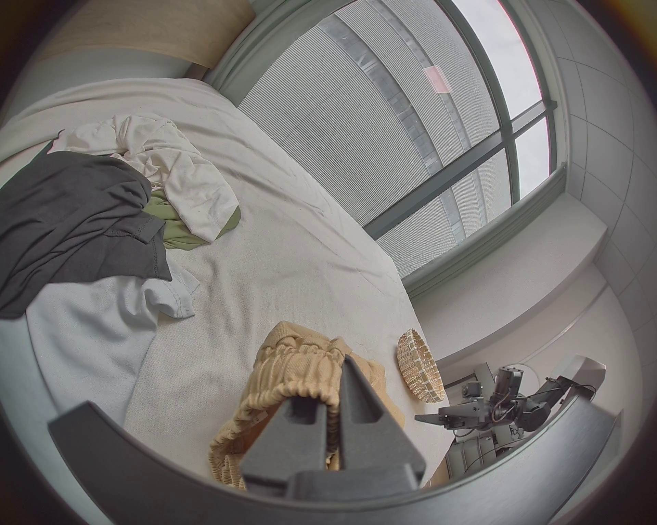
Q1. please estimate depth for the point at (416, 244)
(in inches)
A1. 62.4 inches

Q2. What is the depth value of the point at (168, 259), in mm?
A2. 179 millimetres

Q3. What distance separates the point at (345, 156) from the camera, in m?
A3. 1.100 metres

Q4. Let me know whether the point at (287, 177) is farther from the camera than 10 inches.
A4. Yep

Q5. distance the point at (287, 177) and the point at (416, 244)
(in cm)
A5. 136.7 centimetres

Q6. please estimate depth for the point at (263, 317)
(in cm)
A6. 26.0 centimetres

